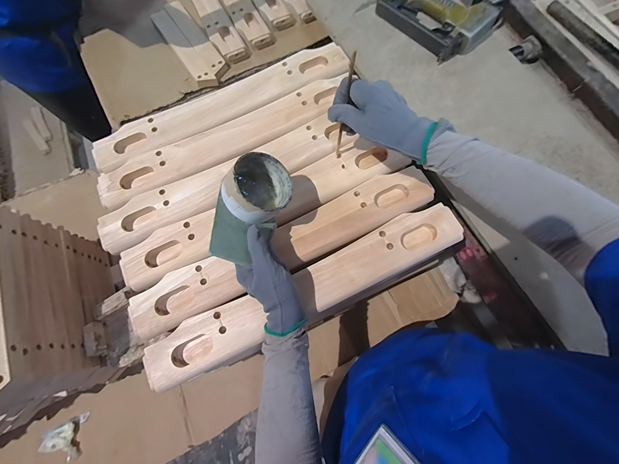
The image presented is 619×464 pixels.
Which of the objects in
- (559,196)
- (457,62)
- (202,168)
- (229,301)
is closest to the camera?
(559,196)

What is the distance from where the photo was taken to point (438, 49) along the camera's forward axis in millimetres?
524

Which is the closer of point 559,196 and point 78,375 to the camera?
point 559,196

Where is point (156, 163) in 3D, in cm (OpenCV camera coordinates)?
(-26.4, -11.9, 47.5)

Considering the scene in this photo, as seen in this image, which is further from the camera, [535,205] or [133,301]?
[133,301]

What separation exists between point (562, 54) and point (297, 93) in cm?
56.4

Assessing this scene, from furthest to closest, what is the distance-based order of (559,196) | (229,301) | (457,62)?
(457,62)
(229,301)
(559,196)

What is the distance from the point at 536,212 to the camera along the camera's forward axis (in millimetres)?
285

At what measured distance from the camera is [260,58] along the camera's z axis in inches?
28.62

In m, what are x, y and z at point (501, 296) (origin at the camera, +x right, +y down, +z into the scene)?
(0.366, 0.124, 0.525)

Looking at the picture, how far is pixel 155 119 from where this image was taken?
51.1 centimetres

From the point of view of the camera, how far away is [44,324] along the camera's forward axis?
1.421ft

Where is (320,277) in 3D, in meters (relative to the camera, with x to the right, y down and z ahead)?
(0.016, 0.067, 0.401)

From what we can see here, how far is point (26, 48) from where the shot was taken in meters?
0.734

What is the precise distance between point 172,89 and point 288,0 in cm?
39.4

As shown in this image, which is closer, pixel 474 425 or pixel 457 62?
pixel 474 425

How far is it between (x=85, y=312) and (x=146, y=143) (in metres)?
0.341

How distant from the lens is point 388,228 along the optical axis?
425 millimetres

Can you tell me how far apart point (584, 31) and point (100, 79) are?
1.126 m

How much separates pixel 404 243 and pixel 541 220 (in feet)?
0.579

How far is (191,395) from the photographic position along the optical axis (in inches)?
23.51

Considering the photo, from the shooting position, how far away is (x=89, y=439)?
597 mm

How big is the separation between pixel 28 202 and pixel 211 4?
2.397 ft
